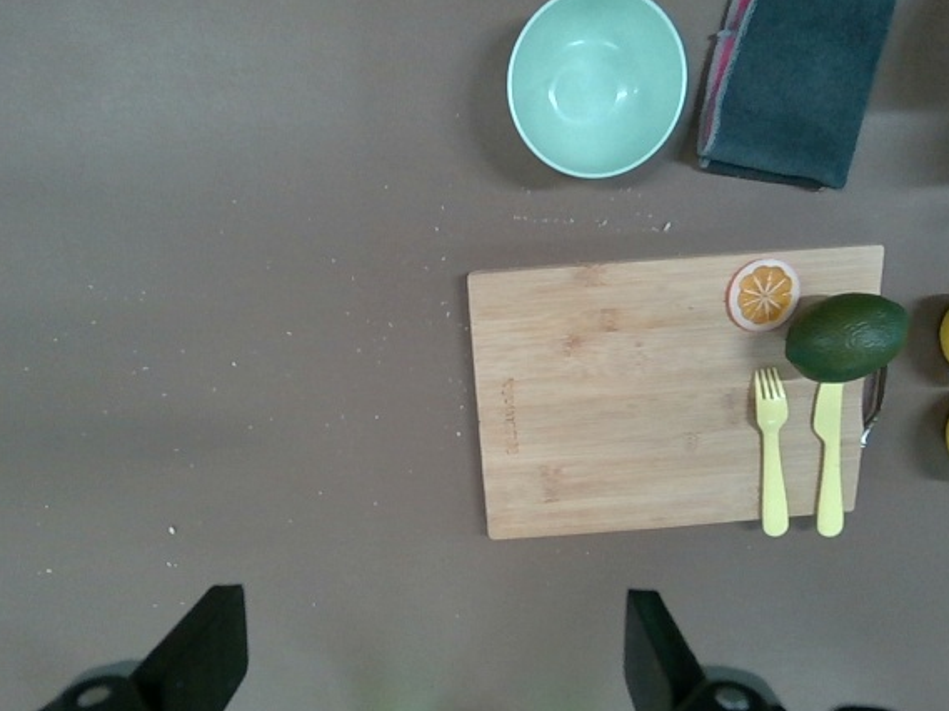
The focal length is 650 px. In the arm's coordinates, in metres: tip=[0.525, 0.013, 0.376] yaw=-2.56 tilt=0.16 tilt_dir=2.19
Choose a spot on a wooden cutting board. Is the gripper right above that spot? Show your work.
Wooden cutting board: at (616, 396)
Spot straight below the gripper: (463, 315)
Offset right in the image ≈ 0.126 m
Offset up in the image ≈ -0.066 m
Image right, in the arm's axes = (cos(yaw), sin(yaw)) = (cos(-2.56), sin(-2.56)) = (-0.836, -0.549)
Image up, in the arm's axes = (-sin(yaw), cos(yaw)) = (0.549, -0.836)
Move = offset right * image right + offset up * image up = 0.126 * (-0.836, -0.549) + (-0.066) * (0.549, -0.836) = (-0.142, -0.014) m
Goal = tip + move = (0.525, 0.013) + (-0.142, -0.014) = (0.383, -0.001) m
Length of the move = sqrt((-0.142)^2 + (-0.014)^2) = 0.143 m
Lined up (within 0.02 m)? 0.143 >= 0.02, so no
